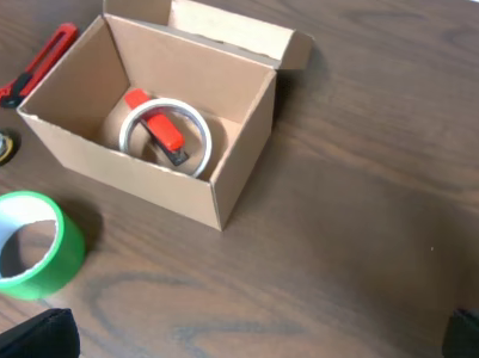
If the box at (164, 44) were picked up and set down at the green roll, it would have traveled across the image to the left.
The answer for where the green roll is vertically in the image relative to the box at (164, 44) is down.
